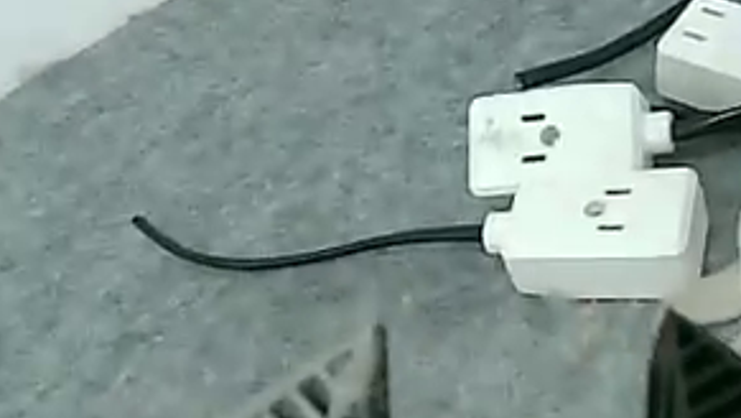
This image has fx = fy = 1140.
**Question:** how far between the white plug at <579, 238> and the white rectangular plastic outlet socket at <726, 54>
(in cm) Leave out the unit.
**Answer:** 7.1

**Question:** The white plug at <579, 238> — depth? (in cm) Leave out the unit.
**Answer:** 28.4

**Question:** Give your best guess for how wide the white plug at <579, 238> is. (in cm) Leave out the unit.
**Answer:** 3.1

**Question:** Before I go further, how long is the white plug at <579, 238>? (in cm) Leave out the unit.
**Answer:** 5.8

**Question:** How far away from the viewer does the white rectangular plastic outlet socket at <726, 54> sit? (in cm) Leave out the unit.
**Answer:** 31.5

